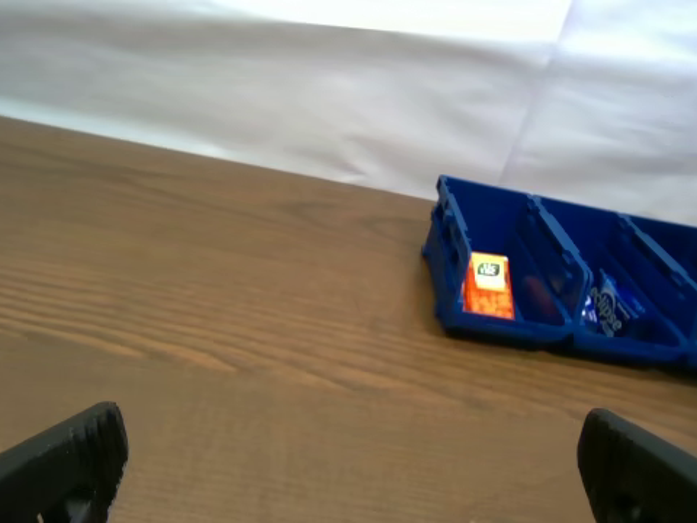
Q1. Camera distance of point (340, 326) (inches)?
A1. About 15.0 inches.

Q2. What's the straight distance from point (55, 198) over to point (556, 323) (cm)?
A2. About 47.3 centimeters.

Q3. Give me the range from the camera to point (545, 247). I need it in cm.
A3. About 41.8 centimeters.

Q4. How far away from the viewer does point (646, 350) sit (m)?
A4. About 0.383 meters.

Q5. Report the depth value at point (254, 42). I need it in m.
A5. About 0.521 meters.

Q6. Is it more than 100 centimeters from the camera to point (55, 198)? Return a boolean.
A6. False

